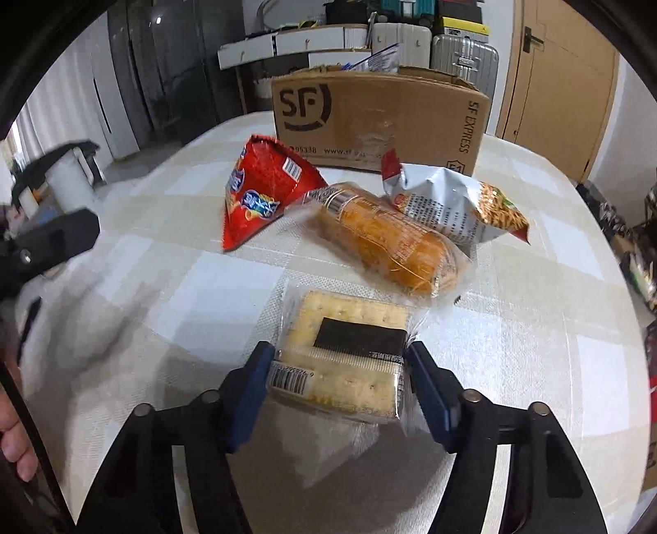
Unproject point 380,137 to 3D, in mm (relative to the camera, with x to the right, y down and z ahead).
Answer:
(35, -129, 191)

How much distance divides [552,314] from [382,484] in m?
0.157

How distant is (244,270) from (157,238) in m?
0.127

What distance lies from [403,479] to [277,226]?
0.189m

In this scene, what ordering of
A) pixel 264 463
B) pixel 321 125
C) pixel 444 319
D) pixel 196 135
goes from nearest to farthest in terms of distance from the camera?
pixel 264 463, pixel 444 319, pixel 321 125, pixel 196 135

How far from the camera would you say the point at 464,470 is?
0.045 metres

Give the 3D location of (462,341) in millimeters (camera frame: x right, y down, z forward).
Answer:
(69, 31, 129)

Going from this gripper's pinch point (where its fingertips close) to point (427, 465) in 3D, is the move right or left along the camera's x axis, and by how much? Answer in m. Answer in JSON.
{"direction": "right", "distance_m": 0.040}

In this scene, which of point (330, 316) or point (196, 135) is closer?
point (330, 316)

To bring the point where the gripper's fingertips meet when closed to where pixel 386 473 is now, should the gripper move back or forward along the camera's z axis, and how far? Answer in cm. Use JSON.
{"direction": "back", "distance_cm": 3.7}

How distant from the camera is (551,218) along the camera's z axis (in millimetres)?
195

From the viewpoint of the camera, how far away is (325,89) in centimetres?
16.5

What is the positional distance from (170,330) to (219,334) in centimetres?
4.1

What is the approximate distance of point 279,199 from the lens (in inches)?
6.80

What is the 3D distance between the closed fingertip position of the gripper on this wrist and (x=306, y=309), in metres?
0.030

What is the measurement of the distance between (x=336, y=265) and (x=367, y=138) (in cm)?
12.4

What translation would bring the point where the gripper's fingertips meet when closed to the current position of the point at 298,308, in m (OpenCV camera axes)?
(-0.024, -0.024, 0.009)

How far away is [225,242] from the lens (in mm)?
173

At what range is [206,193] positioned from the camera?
24.0 centimetres

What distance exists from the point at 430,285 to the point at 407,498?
10.9 cm

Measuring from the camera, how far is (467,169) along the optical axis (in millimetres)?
189

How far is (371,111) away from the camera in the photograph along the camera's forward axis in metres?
0.173

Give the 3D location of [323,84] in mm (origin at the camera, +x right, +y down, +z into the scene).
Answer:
(-13, -167, 162)

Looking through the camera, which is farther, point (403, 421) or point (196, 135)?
point (196, 135)

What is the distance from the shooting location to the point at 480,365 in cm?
11.9

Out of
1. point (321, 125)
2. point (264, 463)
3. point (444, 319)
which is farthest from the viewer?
point (321, 125)

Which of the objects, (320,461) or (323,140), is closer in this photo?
(320,461)
